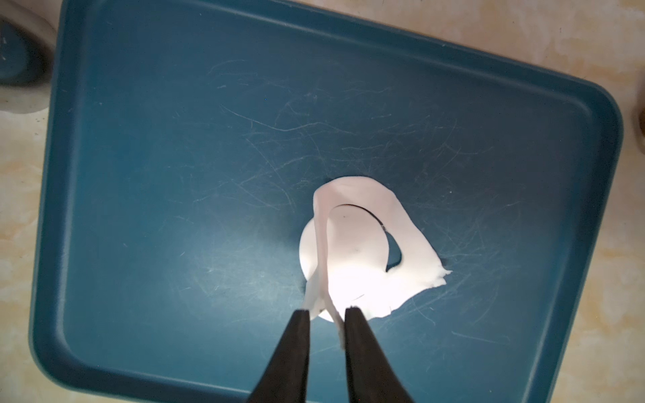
Prompt: How much should the hand move in the plane perpendicular to the gripper's axis to point right at the blue tray at column 175, row 157?
Response: 4.1 in left, 1.7 in up

Prompt: Operator question: is the dumpling wrapper at column 352, row 251 on the right of the gripper?
Response: Yes

Prompt: How far sideways must you move the gripper to be aligned with the ragged white dough at column 412, row 251?
Response: 2.4 in right

Prompt: Estimate how much forward motion is left before the fingertips come level with the ragged white dough at column 412, row 251.
Response: 2.7 in

